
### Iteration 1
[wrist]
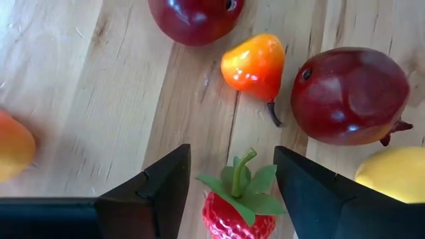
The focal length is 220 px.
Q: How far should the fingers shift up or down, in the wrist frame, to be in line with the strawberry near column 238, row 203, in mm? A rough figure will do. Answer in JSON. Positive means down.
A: {"down_mm": 6}
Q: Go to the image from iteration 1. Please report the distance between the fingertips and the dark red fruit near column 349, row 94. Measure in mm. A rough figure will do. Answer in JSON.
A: {"estimate_mm": 58}

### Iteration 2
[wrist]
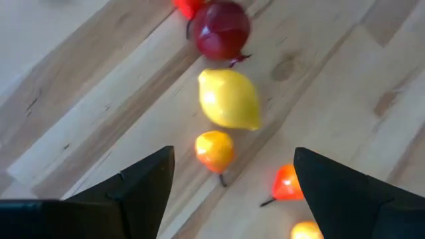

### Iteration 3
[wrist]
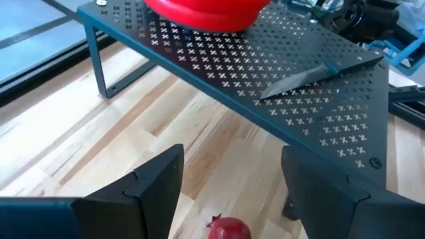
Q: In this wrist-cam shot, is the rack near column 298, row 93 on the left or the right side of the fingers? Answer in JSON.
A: {"estimate": "right"}
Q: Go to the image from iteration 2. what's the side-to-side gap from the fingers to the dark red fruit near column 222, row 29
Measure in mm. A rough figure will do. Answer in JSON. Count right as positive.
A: {"right_mm": -4}

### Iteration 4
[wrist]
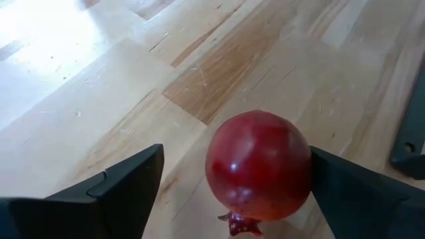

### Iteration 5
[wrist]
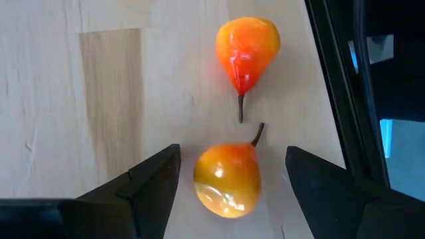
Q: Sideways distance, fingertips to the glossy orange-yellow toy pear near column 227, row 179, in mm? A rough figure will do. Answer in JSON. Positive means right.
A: {"right_mm": -4}
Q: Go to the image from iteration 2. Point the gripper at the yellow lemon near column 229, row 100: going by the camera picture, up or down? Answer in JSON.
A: {"estimate": "up"}
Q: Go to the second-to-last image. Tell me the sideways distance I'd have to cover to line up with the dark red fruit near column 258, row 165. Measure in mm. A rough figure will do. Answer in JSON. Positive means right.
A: {"right_mm": 7}
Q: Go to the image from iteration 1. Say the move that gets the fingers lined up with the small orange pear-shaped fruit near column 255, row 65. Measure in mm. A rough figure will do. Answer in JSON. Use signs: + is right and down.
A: {"right_mm": 9, "down_mm": -46}
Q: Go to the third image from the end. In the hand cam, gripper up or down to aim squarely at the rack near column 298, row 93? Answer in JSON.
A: {"estimate": "up"}
